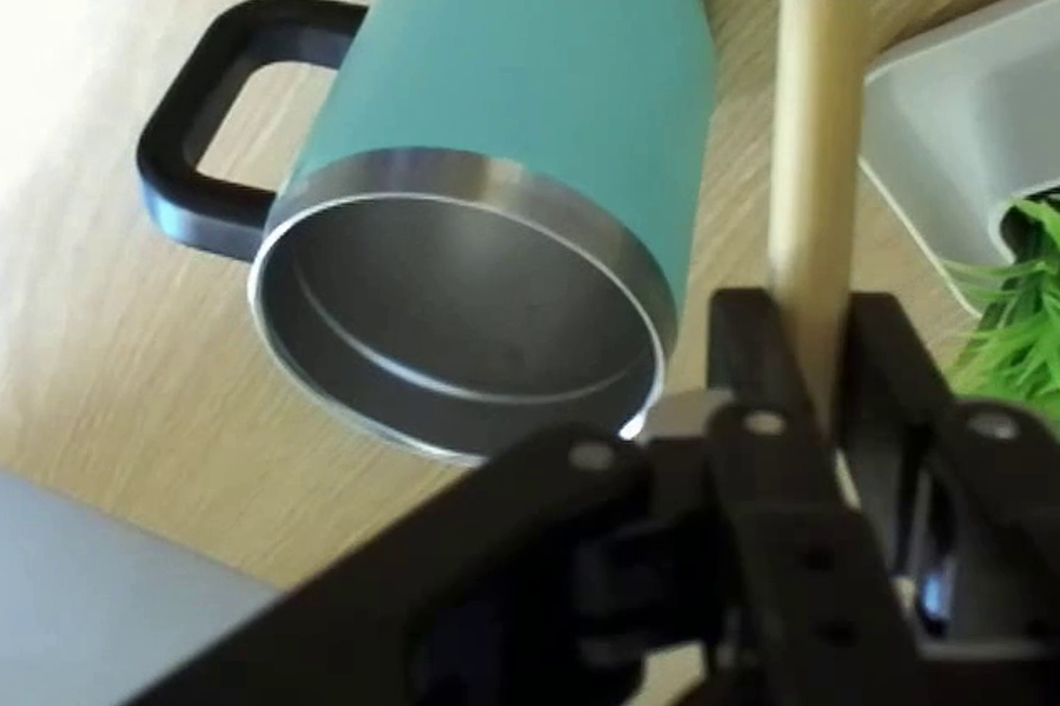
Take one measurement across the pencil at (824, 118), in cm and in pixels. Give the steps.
Real span ≈ 1.1 cm
Endpoints: (774, 116), (862, 120)
Span in the image = √((862 − 774)² + (120 − 116)²) = 88 px
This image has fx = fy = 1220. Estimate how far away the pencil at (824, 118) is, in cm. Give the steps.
Distance = focal length × real span ÷ span in the image = 1220 × 1.1 ÷ 88 = 15.2 cm
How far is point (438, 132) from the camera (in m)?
0.237
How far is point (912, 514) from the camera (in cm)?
13.8
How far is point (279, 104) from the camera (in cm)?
36.8
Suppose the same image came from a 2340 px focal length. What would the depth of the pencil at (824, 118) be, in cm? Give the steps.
Distance = focal length × real span ÷ span in the image = 2340 × 1.1 ÷ 88 = 29.2 cm
